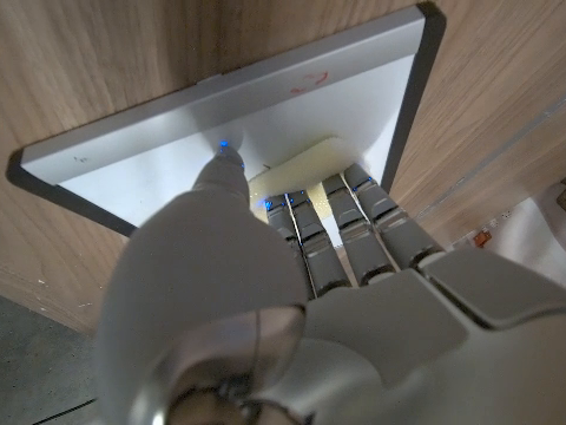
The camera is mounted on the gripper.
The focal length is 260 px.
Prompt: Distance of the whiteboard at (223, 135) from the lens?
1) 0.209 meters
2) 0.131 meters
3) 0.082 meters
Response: 2

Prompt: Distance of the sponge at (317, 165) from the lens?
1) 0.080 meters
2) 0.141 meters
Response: 2

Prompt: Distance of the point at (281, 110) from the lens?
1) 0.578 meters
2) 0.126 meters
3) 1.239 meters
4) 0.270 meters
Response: 2

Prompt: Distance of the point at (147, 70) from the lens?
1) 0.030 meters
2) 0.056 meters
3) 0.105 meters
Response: 3

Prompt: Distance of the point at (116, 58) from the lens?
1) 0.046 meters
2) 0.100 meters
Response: 2

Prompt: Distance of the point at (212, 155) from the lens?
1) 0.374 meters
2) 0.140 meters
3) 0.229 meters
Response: 2

